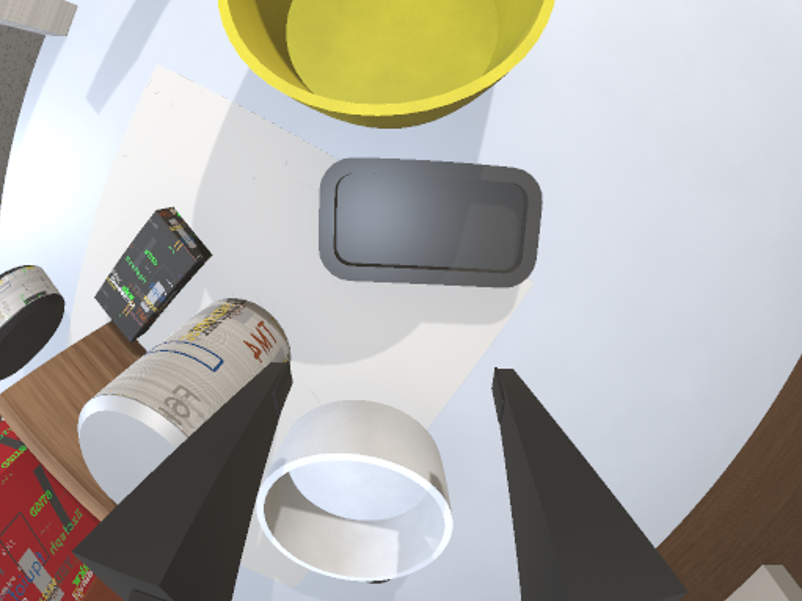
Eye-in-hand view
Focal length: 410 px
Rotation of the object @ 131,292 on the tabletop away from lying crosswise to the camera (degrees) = 40
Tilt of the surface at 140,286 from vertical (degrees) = 90
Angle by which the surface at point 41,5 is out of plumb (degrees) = 0
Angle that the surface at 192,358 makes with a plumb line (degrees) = 0
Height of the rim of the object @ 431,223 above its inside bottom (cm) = 0.8
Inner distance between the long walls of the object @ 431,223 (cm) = 4.7
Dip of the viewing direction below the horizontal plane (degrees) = 73
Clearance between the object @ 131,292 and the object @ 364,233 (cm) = 6.8
